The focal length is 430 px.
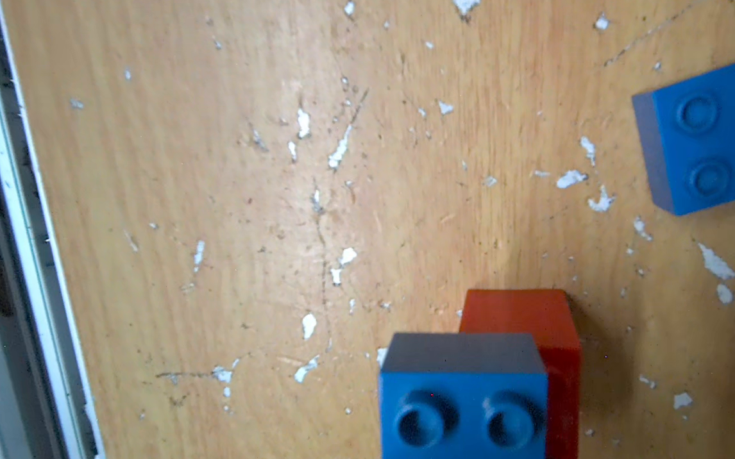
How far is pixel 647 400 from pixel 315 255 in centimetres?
12.3

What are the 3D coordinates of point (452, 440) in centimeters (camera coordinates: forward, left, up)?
(7.6, -1.6, -3.6)

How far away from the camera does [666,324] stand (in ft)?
0.41

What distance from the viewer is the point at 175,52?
0.508 ft

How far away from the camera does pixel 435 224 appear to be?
14.0 cm

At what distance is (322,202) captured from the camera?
15.0cm

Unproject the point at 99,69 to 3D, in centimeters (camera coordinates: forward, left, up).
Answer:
(16.4, 8.7, 4.9)

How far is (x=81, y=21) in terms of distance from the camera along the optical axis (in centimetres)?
16.3

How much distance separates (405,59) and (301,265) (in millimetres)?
73

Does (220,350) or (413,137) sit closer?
(413,137)

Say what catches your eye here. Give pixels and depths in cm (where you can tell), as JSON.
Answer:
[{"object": "blue oblong lego brick", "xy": [463, 445], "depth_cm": 7.6}, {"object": "red brick", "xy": [546, 343]}]

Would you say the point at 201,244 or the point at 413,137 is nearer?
the point at 413,137

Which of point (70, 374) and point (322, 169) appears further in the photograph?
point (70, 374)

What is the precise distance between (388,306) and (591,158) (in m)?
0.08

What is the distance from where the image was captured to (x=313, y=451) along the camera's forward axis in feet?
0.57

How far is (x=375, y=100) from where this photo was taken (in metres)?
0.14

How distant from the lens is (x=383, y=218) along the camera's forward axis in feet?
0.48

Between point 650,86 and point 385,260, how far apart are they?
0.313 feet
